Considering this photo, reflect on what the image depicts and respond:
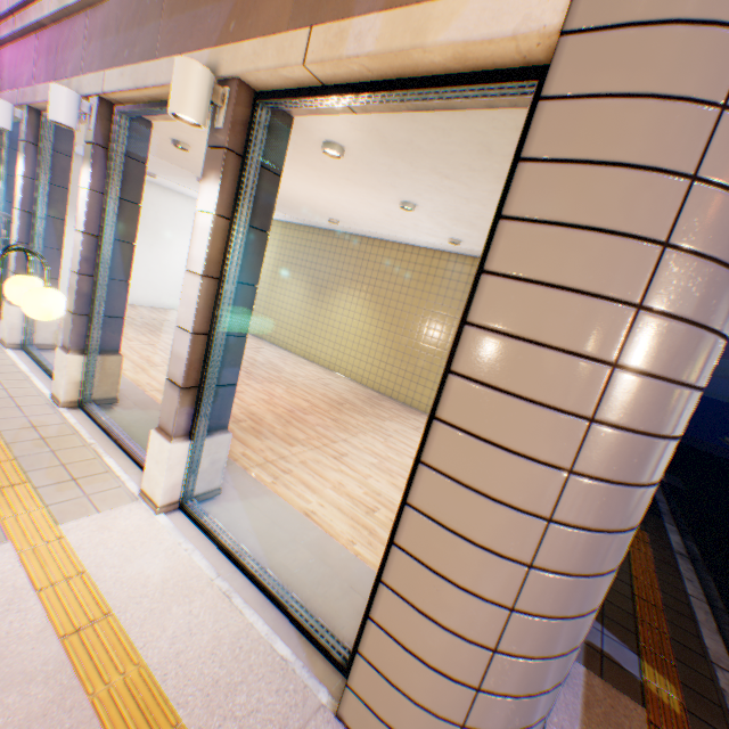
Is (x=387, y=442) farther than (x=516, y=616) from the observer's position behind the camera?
Yes

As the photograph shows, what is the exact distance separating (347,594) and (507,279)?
129 inches

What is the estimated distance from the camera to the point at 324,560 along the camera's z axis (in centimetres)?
387

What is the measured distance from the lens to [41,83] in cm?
568

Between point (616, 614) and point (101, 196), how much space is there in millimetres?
8412

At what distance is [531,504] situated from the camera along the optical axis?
6.08 ft

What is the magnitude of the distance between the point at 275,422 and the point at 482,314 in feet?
18.8

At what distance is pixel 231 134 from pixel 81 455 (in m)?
4.07

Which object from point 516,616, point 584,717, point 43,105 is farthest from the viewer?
point 43,105

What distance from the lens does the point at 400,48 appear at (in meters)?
2.21

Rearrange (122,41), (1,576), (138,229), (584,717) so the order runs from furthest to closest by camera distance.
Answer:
(138,229) > (122,41) > (584,717) > (1,576)

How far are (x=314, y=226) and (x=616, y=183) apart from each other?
11470 mm

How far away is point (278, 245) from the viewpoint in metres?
13.4

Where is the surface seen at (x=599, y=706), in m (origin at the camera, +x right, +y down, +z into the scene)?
(2.01, 2.92, 3.11)

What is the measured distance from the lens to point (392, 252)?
10.8 meters

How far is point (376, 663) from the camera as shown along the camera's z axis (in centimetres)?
230

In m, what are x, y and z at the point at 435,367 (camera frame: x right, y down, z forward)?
(1.96, 0.08, 10.05)

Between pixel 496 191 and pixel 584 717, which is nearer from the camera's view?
pixel 584 717

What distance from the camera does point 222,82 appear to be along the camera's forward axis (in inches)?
127

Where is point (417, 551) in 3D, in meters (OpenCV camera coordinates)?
(0.31, 1.10, 2.14)

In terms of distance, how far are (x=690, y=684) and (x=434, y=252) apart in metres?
9.05

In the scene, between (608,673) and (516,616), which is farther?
(608,673)

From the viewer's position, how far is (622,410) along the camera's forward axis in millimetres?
1732
